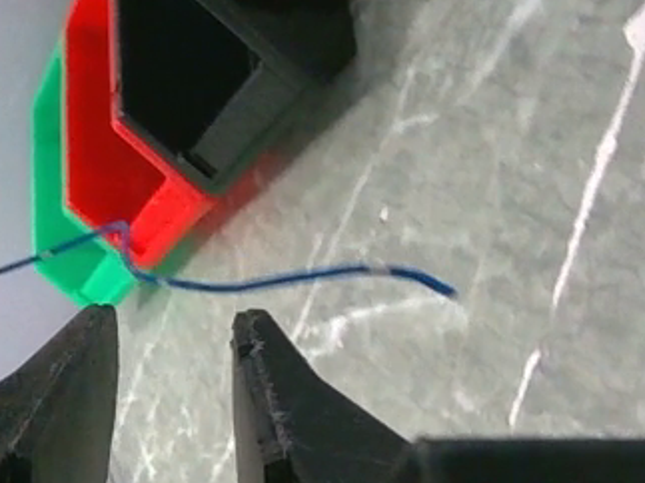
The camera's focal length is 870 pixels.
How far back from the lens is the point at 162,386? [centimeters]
It's about 59.3 cm away.
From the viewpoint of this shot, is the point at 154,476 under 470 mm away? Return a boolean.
False
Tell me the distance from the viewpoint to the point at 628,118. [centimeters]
Approximately 25.3 cm.
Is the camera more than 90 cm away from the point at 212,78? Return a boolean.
False
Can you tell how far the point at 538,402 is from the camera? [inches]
About 10.9 in.
